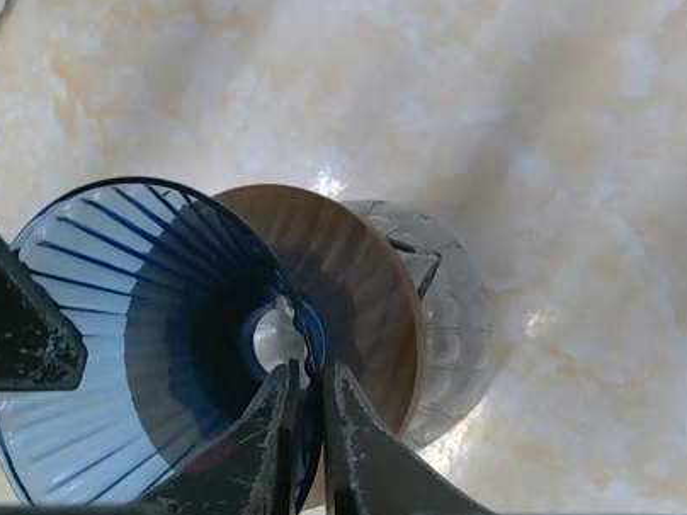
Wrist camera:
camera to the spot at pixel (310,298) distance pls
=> 19.3 cm
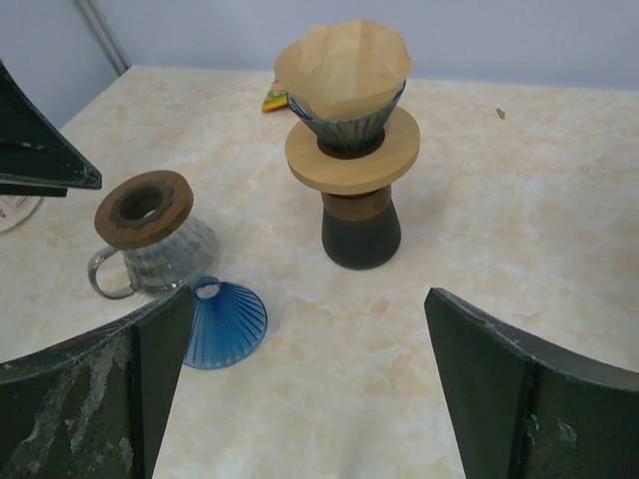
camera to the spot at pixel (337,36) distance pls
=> 32.7 cm
